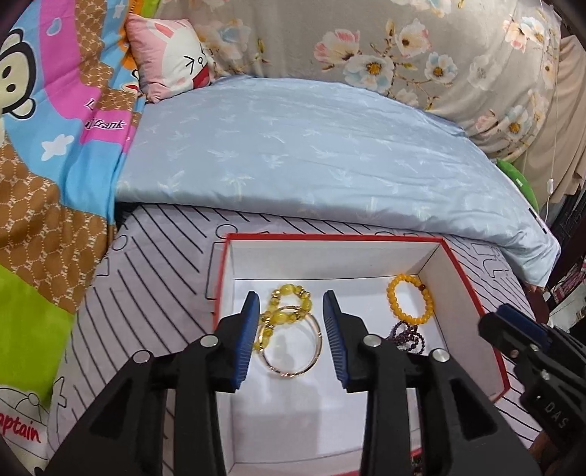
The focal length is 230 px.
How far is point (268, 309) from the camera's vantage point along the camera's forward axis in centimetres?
20.6

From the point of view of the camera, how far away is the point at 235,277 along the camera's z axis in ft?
0.74

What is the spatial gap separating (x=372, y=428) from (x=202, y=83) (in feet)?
3.21

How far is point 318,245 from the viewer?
206mm

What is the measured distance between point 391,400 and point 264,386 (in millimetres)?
143

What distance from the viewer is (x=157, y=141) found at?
0.35 m

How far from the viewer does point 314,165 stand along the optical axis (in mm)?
343

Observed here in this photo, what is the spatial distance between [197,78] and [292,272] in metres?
0.81

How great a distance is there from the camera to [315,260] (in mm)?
219

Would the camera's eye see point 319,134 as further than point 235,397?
Yes

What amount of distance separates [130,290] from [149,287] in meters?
0.02

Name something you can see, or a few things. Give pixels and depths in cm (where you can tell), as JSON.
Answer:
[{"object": "gold bangle", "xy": [294, 348]}, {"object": "red-rimmed white box", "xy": [461, 270], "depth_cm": 19.3}]

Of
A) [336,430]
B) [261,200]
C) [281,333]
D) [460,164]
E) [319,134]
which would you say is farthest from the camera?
[460,164]

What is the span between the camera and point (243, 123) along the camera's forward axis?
0.43m

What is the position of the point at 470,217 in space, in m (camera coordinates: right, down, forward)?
(0.317, -0.035, 0.326)

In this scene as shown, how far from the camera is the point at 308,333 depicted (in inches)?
7.84

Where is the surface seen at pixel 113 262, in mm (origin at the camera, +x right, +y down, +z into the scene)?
(-210, 29, 212)
